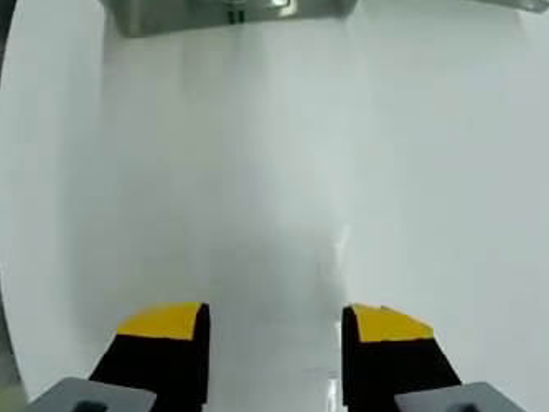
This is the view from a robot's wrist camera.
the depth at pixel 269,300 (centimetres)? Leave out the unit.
13.7

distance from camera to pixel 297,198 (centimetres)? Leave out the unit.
13.9

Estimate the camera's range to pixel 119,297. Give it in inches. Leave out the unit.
5.3

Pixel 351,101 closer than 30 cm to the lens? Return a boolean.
true

